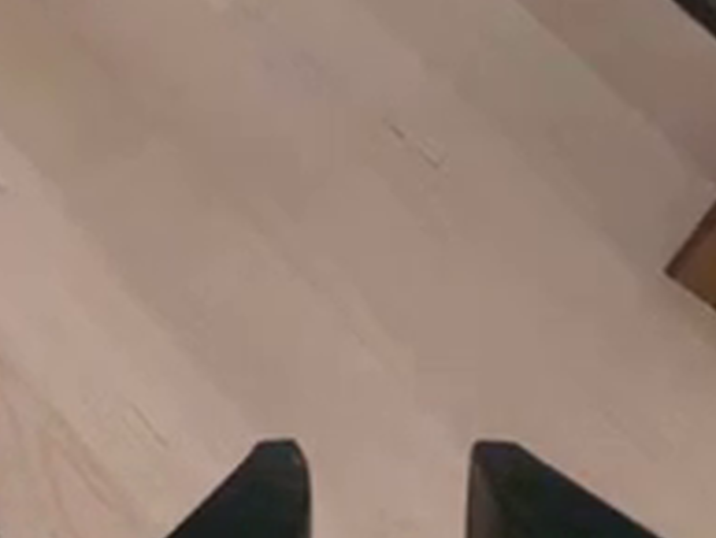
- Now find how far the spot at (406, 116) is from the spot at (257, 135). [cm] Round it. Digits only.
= 6
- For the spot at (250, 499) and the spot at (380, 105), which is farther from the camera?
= spot at (380, 105)
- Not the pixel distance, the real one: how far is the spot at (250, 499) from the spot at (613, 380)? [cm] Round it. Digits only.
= 34
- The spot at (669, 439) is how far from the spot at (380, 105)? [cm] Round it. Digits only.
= 16
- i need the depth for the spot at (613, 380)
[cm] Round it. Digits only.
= 42
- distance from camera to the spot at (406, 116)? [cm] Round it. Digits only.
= 46
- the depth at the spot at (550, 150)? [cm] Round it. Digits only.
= 45
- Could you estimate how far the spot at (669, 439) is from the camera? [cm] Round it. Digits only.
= 41
